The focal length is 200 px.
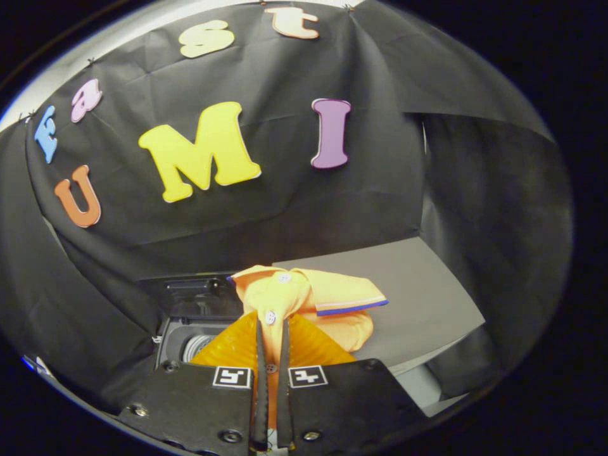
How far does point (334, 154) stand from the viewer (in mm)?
650

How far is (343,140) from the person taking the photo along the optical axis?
627 mm

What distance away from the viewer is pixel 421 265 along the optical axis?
0.387 m

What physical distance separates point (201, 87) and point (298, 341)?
71.7 centimetres

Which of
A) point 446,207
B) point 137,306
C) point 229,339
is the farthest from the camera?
point 137,306

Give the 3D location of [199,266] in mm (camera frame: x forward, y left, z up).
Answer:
(804, 456, -196)

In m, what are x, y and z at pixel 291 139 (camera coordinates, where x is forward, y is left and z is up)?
(0.594, 0.033, 0.323)

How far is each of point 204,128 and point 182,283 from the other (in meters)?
0.522

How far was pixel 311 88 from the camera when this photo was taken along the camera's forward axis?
0.504 m

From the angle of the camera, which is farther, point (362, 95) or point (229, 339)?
point (362, 95)

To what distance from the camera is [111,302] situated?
67.6 cm

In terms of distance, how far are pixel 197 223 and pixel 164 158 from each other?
308 mm

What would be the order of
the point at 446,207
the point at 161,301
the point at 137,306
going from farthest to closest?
the point at 137,306
the point at 446,207
the point at 161,301

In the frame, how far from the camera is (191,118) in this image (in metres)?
0.466

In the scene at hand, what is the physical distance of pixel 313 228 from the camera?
31.85 inches

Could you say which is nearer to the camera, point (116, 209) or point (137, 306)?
point (116, 209)

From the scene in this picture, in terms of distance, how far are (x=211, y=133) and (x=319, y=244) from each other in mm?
635

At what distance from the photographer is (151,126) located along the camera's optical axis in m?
0.432

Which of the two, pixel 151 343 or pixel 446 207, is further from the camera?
pixel 151 343

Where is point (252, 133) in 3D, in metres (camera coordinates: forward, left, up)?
(0.552, 0.149, 0.337)

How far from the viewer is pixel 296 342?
9.5 cm

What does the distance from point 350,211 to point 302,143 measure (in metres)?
0.349

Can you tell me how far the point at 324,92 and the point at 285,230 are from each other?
0.604 metres
